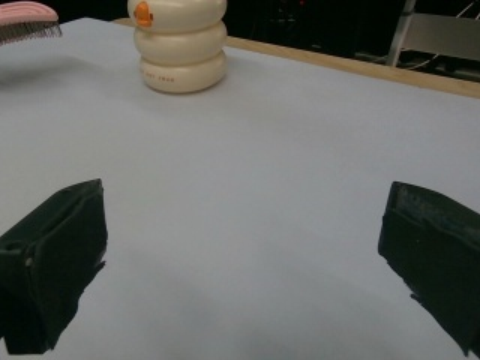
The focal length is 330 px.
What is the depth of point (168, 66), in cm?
34.1
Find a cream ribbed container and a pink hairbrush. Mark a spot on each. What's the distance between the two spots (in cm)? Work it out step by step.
Cream ribbed container: pixel (180, 27), depth ≈ 31.3 cm
Pink hairbrush: pixel (21, 20), depth ≈ 35.3 cm
Difference in the image plane ≈ 17.9 cm
Depth difference = 35.3 − 31.3 = 4.0 cm
Total distance = √(difference in the image plane² + depth difference²) = √(17.9² + 4.0²) = 18.3 cm
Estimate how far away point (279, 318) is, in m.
0.165
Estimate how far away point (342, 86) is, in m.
0.365
